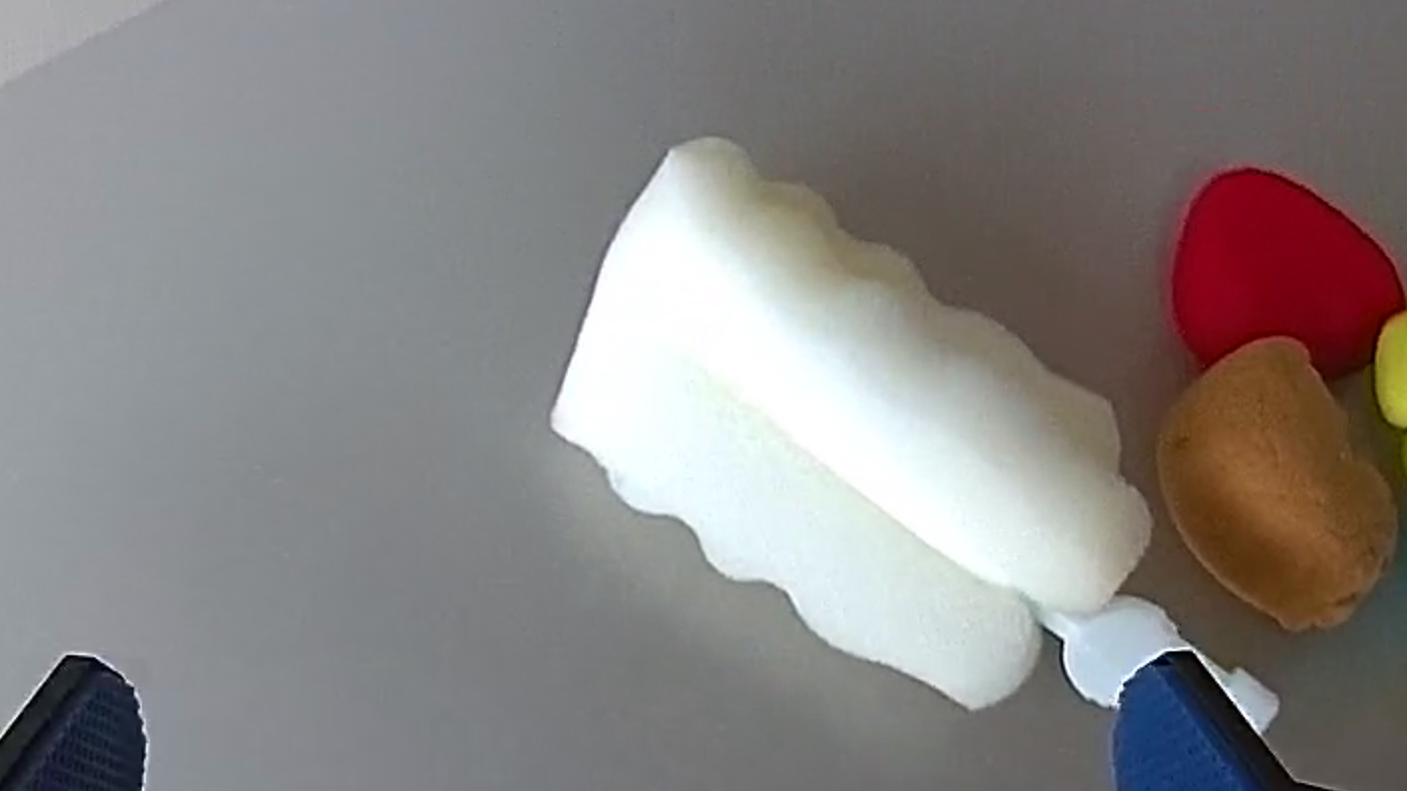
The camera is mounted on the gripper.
**To push the red toy off the farther of the photo's left and right edges, which side of it do I poke, left or right?**
right

**To line the red toy up vertically with the white foam block seen at [856, 446] in the picture, must the red toy slide to the right?**
no

